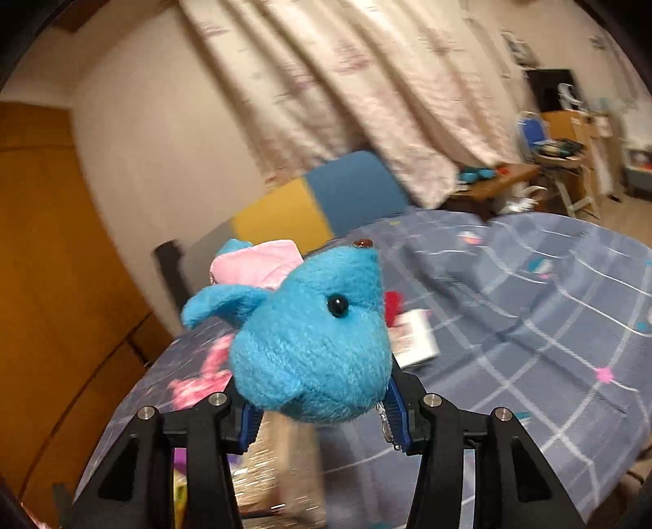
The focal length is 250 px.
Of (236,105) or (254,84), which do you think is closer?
(254,84)

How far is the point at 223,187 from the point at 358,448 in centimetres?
133.5

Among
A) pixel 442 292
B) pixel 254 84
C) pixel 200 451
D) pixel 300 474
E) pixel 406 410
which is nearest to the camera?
pixel 200 451

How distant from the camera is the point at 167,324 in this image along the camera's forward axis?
1471 mm

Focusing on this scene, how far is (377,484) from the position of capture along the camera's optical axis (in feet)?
0.673

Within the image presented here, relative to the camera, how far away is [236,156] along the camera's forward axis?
1.158m

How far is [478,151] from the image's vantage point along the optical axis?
859 millimetres

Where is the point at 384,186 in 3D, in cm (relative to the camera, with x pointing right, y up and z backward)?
(26.4, 42.9, -101.6)

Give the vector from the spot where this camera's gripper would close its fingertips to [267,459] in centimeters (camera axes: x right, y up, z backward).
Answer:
(-5.4, -12.8, -6.0)

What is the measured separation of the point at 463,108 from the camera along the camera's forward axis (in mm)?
937

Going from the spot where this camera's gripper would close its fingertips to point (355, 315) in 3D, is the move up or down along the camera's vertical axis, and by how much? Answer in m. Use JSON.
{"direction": "up", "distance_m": 0.026}

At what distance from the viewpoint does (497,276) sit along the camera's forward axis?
39.9 centimetres

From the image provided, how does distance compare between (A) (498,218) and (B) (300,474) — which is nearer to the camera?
(B) (300,474)

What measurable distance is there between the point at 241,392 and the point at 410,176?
1144mm

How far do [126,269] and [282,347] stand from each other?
1772 mm

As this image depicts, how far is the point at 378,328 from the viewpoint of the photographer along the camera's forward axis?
8.5cm

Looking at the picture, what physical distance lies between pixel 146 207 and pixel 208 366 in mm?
1335

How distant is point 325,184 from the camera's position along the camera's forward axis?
3.388 ft

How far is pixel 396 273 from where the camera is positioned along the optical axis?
2.028ft

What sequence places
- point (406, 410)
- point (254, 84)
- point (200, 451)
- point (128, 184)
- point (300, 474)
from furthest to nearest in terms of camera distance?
point (128, 184), point (254, 84), point (300, 474), point (406, 410), point (200, 451)

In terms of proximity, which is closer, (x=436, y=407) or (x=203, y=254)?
(x=436, y=407)

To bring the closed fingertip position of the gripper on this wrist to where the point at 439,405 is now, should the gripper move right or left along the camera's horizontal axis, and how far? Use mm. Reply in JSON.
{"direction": "right", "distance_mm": 37}

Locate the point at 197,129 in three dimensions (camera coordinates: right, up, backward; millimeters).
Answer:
(-705, 866, -1070)

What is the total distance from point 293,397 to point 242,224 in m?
1.122

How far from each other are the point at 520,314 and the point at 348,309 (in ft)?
1.182

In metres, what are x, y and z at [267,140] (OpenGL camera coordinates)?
(-0.283, 0.713, -1.078)

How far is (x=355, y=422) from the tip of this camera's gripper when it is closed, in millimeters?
227
